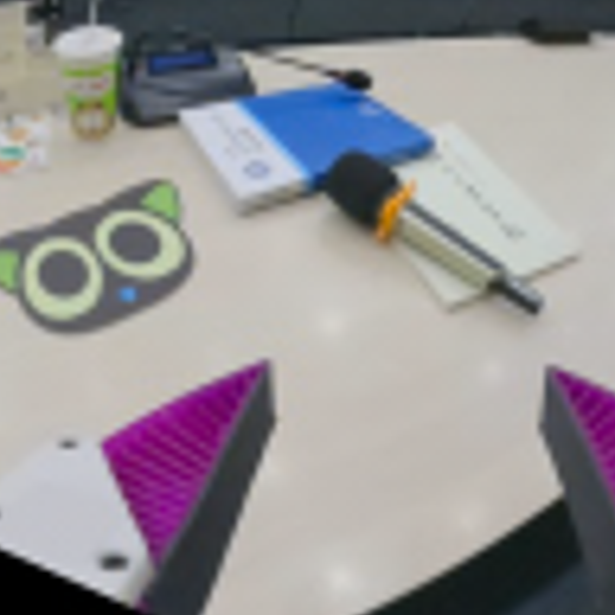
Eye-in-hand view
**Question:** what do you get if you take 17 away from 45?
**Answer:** 45 minus 17 is 28.

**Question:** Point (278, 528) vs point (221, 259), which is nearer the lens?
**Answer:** Closer: point (278, 528)

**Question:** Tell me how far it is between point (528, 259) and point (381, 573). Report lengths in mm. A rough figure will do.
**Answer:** Around 397 mm, point to point.

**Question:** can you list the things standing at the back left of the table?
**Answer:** there's a green and white cup with a straw and a dark grey device with a small screen and a thin bendy stalk.

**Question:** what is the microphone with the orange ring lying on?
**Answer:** a pale card, by the blue and white book

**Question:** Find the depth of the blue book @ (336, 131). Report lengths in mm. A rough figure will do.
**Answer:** It's 713 mm away.

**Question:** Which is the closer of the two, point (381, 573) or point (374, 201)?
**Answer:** Point (381, 573) is in front.

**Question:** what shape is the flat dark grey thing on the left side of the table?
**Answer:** it's shaped like a cartoon cat's head with pointy ears.

